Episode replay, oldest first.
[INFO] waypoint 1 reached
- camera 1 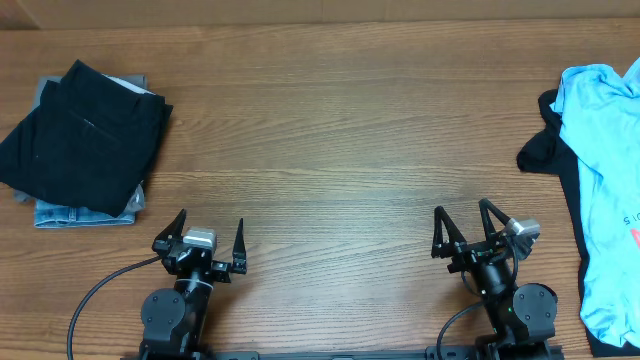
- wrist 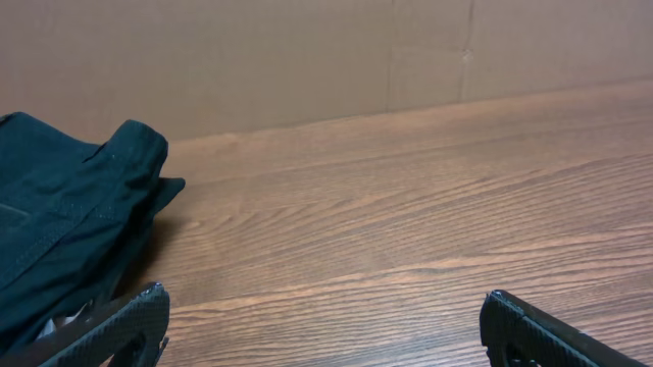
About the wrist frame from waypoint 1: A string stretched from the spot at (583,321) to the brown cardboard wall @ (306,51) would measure 50.2 centimeters.
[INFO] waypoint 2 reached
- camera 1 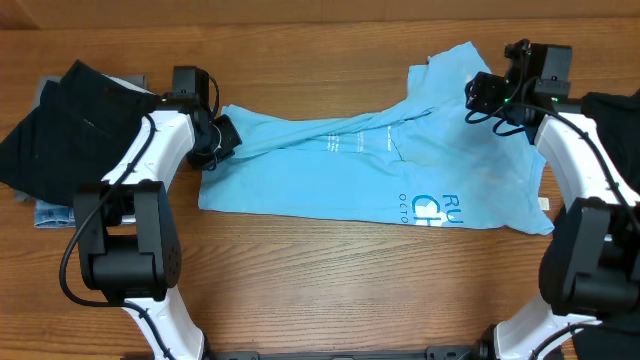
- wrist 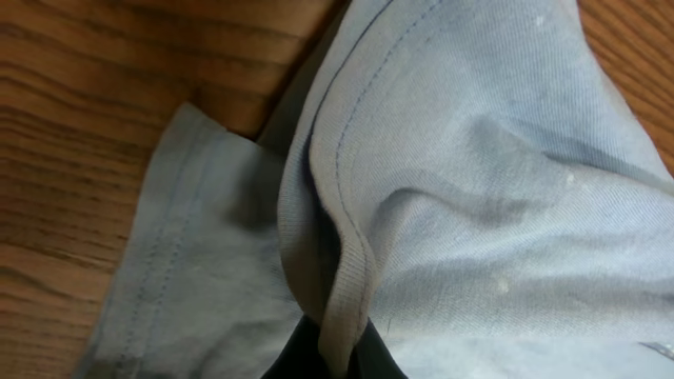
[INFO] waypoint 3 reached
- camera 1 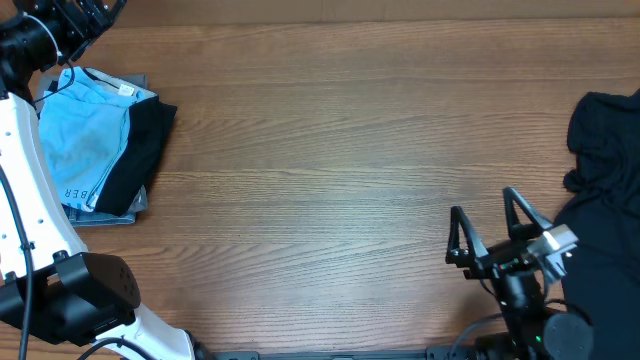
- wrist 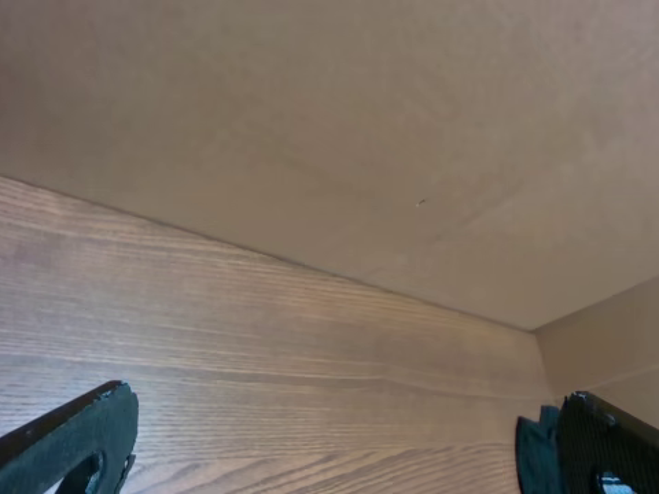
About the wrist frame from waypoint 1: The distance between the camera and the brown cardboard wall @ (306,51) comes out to 55.3 centimeters.
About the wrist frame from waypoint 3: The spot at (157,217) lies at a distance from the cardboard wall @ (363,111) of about 26.5 centimeters.
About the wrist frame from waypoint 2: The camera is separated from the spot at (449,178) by 12.4 centimeters.
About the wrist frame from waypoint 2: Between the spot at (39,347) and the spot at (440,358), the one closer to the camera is the spot at (39,347).
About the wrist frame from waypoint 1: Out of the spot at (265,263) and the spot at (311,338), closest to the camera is the spot at (311,338).
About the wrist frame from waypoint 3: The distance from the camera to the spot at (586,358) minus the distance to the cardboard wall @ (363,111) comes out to 65.5 centimeters.
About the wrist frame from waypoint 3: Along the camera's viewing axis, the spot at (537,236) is 67.8 centimeters out.
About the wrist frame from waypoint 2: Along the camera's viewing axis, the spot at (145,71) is 9.5 centimeters out.
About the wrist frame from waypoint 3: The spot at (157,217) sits 51.1 centimeters from the camera.
